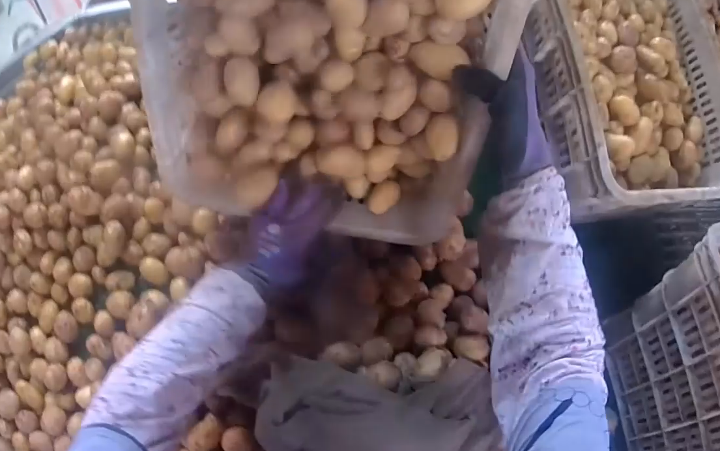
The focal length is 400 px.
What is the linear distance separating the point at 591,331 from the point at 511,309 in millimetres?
83

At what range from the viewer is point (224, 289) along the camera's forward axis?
0.386 metres

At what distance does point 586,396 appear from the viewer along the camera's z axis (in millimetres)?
270

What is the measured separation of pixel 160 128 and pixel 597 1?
24.56 inches

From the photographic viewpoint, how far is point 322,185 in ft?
1.549

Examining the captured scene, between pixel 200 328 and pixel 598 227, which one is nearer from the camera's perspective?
pixel 200 328

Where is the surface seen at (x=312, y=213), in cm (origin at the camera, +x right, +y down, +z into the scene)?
(-5.5, -1.3, 46.3)

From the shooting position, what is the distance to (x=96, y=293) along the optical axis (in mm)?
537

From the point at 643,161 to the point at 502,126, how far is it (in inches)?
11.10

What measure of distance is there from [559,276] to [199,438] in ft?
1.508

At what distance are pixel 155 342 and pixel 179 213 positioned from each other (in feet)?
0.850

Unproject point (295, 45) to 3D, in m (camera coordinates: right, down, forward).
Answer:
(-0.064, -0.181, 0.371)

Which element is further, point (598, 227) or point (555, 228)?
point (598, 227)

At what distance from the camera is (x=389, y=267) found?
56.7cm

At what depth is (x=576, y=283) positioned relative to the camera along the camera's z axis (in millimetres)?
326

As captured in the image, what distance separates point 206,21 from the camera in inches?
14.26

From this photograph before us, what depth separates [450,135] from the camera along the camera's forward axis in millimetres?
398

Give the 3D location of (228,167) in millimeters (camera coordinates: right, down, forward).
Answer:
(-172, -75, 501)

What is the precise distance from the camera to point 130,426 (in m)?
0.249

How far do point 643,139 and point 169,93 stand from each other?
0.613 metres
